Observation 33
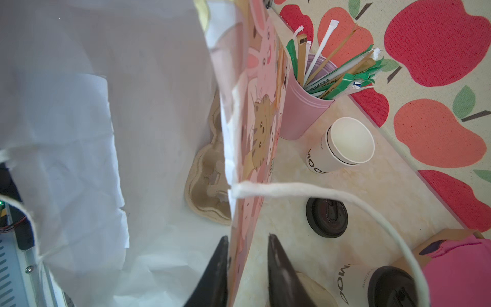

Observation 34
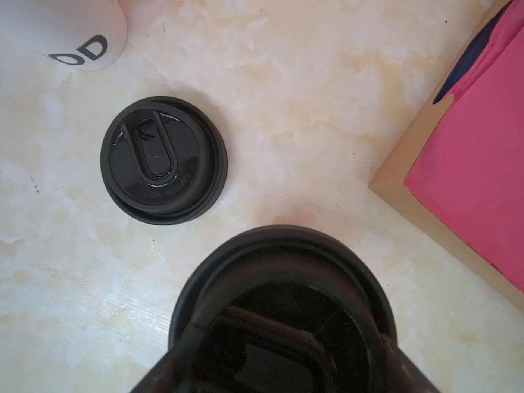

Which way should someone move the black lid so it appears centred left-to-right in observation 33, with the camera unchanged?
left
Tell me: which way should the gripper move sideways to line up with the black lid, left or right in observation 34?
left
